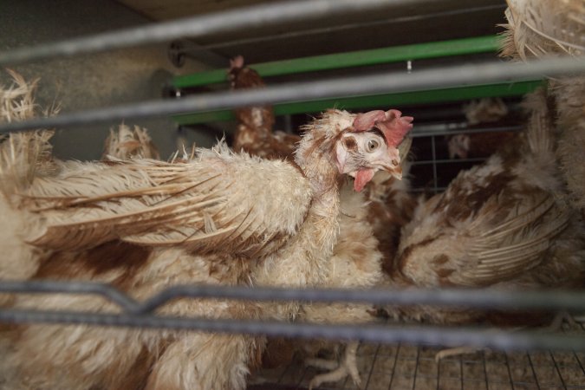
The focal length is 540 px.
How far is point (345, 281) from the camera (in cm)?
72.6
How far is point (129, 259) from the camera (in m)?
0.519
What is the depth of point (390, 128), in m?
0.647
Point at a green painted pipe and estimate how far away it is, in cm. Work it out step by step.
Pixel: (379, 101)
Endpoints: (173, 117), (542, 83)
Size in pixels = √((542 − 173)² + (117 − 83)²) = 371 px
Physical size ≈ 58.0 cm
Depth = focal length × physical size / size in pixels = 540 × 58.0 / 371 = 84.4 cm
